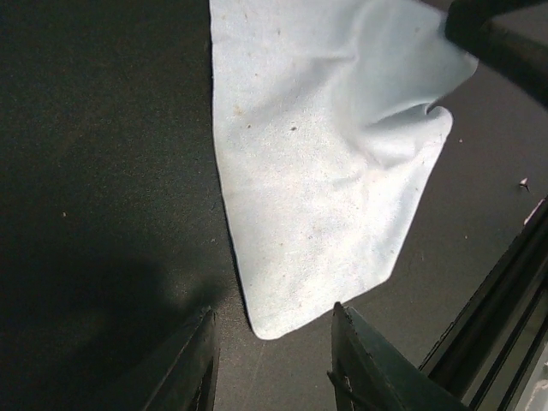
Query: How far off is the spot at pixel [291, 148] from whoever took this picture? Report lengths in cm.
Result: Roughly 13.4 cm.
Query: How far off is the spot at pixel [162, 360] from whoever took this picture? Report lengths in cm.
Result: Roughly 6.4 cm.
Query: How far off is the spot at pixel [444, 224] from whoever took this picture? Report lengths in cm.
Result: Roughly 19.7 cm.
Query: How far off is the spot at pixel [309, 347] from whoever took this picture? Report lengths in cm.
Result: Roughly 13.8 cm.
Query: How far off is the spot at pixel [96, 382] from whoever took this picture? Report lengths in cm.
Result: Roughly 9.5 cm.
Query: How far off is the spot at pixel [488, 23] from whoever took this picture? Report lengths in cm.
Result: Roughly 13.3 cm.
